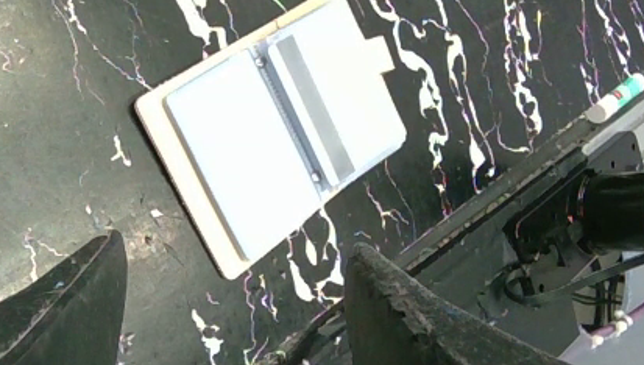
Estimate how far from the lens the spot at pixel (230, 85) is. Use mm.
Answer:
I'd estimate 345 millimeters.
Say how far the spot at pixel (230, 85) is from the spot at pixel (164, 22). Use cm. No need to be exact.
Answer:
About 5 centimeters, straight-line.
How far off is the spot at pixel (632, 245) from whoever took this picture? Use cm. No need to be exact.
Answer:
It's 53 centimeters away.
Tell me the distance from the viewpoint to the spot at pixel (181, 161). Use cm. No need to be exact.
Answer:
Roughly 33 centimeters.
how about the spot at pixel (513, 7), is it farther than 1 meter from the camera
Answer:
no
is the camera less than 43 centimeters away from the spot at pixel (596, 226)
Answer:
no
